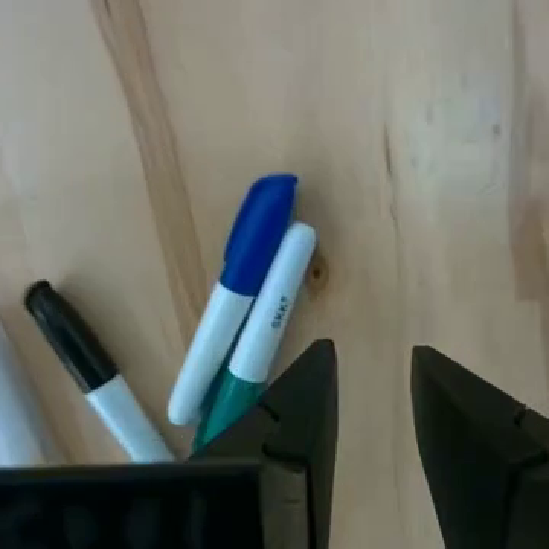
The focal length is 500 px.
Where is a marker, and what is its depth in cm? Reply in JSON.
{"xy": [253, 241], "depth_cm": 14.0}
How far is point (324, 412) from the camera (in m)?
0.074
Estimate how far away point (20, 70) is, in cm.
14.0
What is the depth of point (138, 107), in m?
0.141
